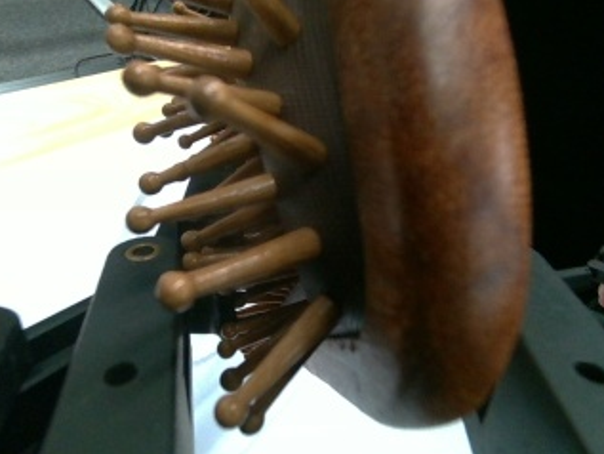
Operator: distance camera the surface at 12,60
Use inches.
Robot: 47.7 inches
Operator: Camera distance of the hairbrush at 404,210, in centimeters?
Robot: 5.2 centimeters
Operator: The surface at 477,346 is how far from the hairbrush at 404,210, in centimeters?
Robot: 1.9 centimeters
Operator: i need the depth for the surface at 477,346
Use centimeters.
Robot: 5.3 centimeters
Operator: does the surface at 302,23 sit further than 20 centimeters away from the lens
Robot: No
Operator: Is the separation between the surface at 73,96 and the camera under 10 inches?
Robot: No
